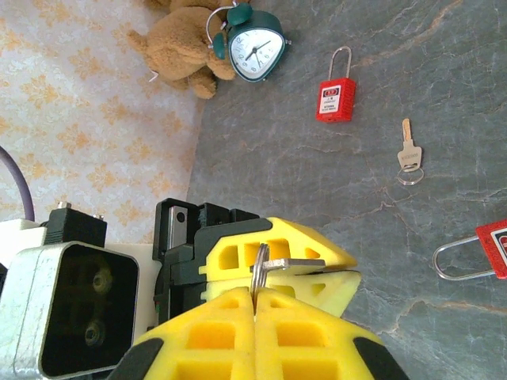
- How wide is the red padlock near (335, 103) where the fingers would close on it? Use m.
- 0.038 m
- what depth is the green alarm clock near (256, 43) at
Use m.
- 0.434 m
- how far apart the brown teddy bear near (175, 51) and the red padlock near (335, 103)
Use m.
- 0.304 m
